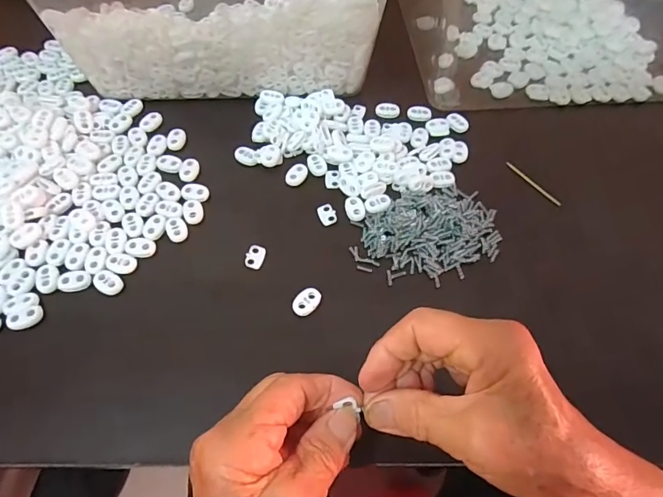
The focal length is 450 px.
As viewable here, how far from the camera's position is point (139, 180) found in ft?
1.221

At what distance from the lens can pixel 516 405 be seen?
0.186 meters

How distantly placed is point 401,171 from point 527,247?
0.117 meters

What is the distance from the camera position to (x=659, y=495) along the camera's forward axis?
192 mm

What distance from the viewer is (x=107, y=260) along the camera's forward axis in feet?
1.090

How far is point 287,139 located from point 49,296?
0.221 metres

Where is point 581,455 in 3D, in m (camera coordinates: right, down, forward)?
(0.104, 0.086, 0.185)

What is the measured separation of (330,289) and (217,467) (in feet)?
0.573

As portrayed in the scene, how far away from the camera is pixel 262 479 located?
180mm

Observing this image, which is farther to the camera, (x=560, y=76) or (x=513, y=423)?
(x=560, y=76)

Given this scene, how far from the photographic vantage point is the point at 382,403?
8.79 inches

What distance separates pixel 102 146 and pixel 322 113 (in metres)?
0.196

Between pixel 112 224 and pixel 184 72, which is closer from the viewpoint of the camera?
pixel 112 224

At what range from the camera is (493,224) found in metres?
0.360

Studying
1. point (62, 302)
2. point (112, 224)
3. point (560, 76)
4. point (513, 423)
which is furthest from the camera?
point (560, 76)

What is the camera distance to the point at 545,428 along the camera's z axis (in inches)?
7.23

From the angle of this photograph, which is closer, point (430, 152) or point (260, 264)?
point (260, 264)

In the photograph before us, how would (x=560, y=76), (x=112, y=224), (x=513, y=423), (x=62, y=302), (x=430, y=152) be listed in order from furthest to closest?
1. (x=560, y=76)
2. (x=430, y=152)
3. (x=112, y=224)
4. (x=62, y=302)
5. (x=513, y=423)

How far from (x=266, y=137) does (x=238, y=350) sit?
0.608ft

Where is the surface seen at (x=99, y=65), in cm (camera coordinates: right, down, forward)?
(-20.3, -16.0, 39.0)

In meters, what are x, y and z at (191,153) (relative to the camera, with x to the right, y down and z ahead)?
(-0.123, -0.084, 0.392)

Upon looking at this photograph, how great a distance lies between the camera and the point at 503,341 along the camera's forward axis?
0.193m

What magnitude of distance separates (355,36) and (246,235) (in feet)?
0.624
